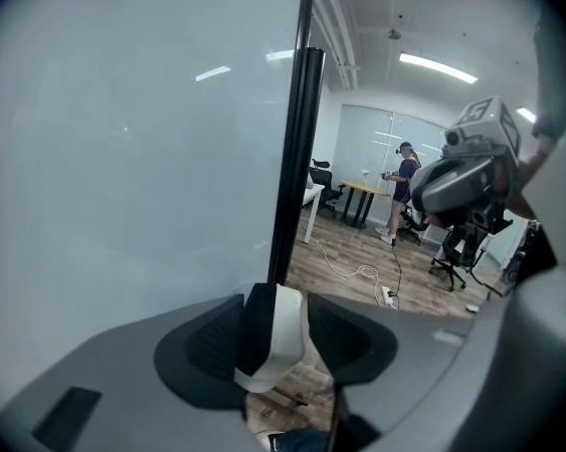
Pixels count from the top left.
does the spot at pixel <346, 170> sit further than 1.3 m away from the lens
Answer yes or no. yes
Let me know the depth of the spot at pixel <356, 258>. Use meters. 1.85 m
The spot at pixel <368, 188> or the spot at pixel <365, 246>: which one is farther away from the camera? the spot at pixel <368, 188>
Is the spot at pixel <293, 308> less than 0.2 m away from where the picture was taken? Answer yes or no. yes
Any idea how far the spot at pixel <365, 246> is from the spot at pixel <356, 258> in meters? 0.43 m
What's the z-distance of the spot at pixel <368, 205> from the camera in meters? 2.85 m
